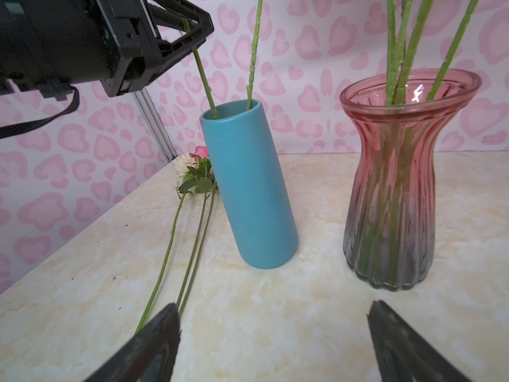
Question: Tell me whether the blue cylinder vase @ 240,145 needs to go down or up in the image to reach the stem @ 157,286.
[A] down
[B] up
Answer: A

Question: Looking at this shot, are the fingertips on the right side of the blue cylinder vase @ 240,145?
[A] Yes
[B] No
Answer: A

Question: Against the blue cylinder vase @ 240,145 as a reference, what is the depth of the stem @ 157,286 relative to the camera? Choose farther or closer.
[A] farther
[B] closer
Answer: A

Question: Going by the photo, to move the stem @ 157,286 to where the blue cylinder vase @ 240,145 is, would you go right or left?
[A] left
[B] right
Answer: B

